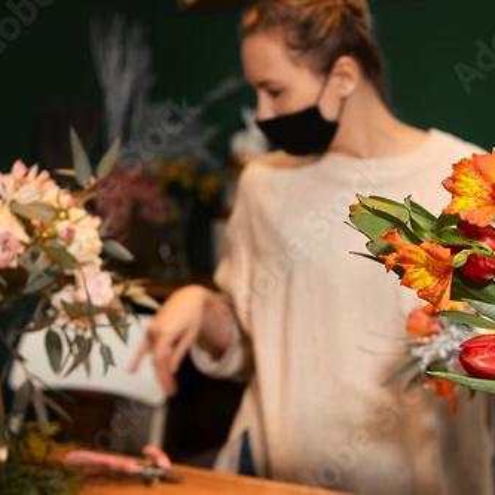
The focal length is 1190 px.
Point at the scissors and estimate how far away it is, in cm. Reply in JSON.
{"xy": [128, 464], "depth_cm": 173.3}
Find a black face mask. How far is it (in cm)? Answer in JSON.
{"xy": [302, 130], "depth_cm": 180.6}
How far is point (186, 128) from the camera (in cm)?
197.0
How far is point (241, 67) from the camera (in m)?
1.874
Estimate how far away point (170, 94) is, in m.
1.991
